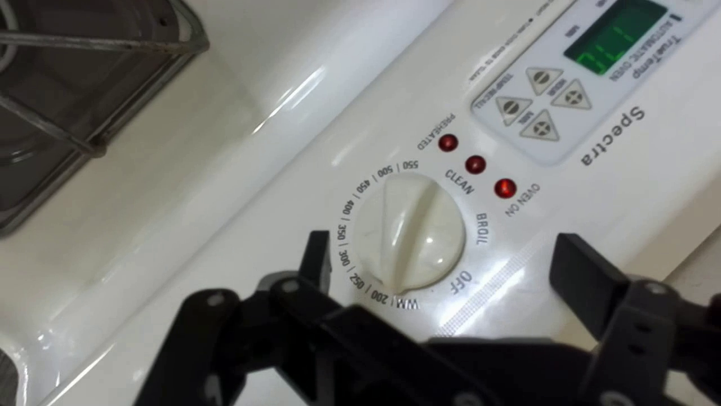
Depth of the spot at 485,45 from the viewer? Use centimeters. 21.5 cm
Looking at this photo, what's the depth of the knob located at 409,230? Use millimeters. 182 mm
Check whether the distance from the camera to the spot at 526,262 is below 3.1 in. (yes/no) No
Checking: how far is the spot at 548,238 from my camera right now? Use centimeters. 17.6 cm
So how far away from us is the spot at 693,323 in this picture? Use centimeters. 11.0 cm
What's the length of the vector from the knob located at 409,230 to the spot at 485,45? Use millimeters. 109 mm
